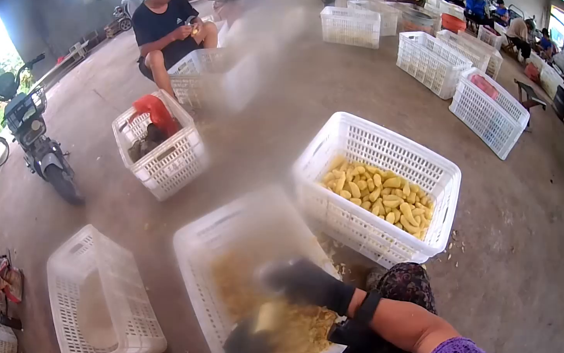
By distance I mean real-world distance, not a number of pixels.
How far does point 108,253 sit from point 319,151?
0.872 meters

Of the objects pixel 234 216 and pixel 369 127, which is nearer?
pixel 234 216

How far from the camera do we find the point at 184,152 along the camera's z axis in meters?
0.976

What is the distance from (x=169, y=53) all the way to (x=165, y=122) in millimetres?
481

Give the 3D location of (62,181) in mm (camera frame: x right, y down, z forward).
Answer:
(-1304, 1, 973)

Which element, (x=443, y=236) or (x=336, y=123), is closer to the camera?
(x=443, y=236)

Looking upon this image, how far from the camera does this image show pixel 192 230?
66.1 centimetres

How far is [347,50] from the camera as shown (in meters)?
1.653

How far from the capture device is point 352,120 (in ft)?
2.784

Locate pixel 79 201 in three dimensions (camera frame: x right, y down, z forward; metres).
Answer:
(-1.286, 0.132, 1.109)

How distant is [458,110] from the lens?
43.32 inches

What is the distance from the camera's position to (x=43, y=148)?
885 mm

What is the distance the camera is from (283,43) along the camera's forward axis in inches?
68.97

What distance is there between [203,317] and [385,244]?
57.7 centimetres

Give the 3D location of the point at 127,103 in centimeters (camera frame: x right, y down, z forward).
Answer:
(-136.3, -69.0, 174.4)

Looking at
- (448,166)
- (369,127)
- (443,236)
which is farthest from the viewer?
(369,127)

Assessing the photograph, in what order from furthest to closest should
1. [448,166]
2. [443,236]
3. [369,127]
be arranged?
[369,127]
[448,166]
[443,236]

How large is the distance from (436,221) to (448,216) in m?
0.103

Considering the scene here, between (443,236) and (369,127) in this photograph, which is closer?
(443,236)

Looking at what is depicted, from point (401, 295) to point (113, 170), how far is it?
152.5cm

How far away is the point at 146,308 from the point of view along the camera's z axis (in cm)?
70.9

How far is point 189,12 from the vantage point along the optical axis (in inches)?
46.75

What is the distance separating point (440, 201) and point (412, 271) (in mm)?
533
